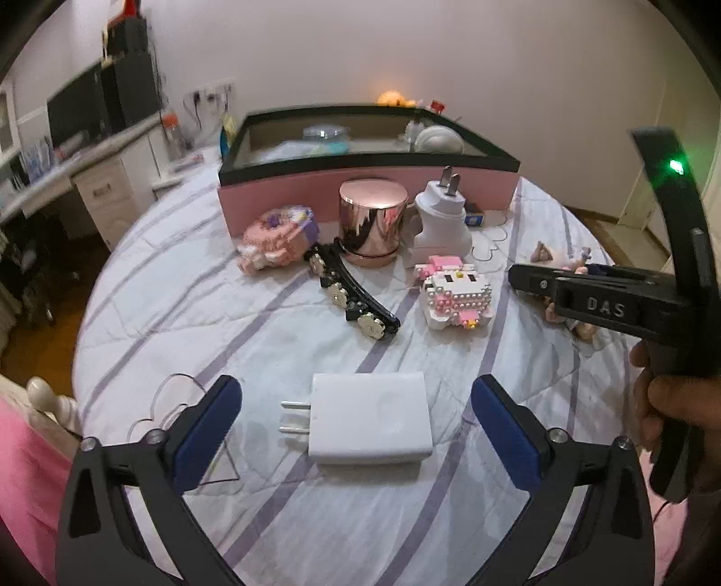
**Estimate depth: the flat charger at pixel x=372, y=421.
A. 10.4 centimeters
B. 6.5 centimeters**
A

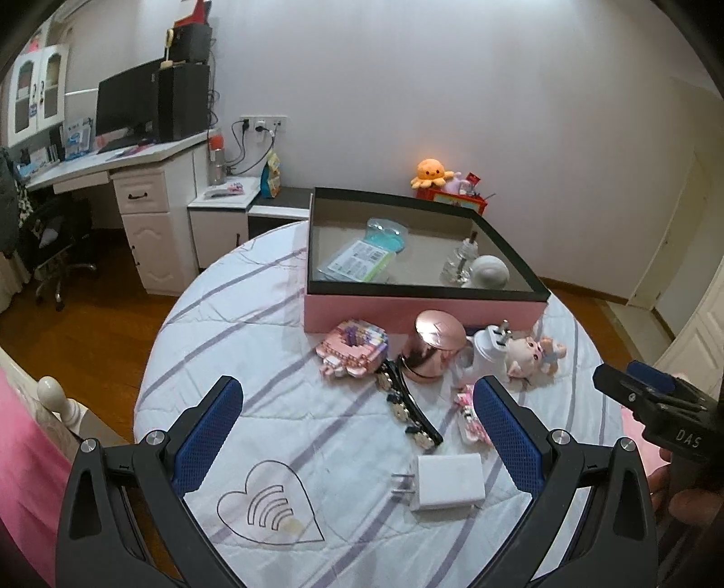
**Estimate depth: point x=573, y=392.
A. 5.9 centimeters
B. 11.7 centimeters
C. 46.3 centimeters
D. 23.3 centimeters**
D

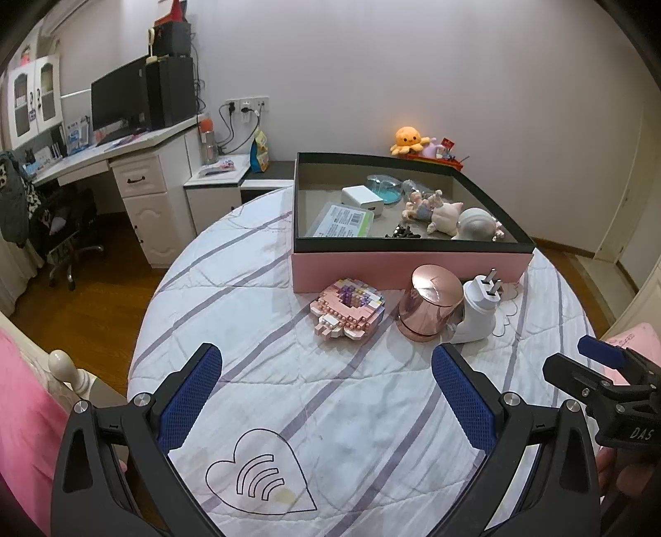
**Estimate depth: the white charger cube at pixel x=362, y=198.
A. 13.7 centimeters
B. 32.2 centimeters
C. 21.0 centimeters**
B

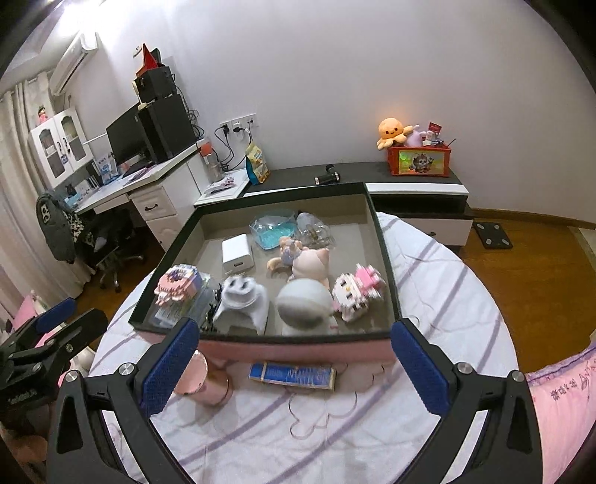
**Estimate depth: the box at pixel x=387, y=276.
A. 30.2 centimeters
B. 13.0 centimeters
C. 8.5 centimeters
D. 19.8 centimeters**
D

